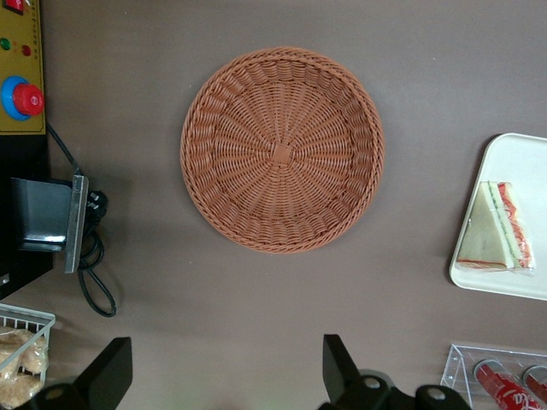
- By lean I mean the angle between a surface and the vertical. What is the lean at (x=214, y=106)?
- 36°
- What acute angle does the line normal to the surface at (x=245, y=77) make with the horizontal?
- 34°
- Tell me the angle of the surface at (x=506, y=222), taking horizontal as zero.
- 46°
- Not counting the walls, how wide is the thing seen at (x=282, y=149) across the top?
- 27.4 cm
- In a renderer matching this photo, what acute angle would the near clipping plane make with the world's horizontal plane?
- 13°
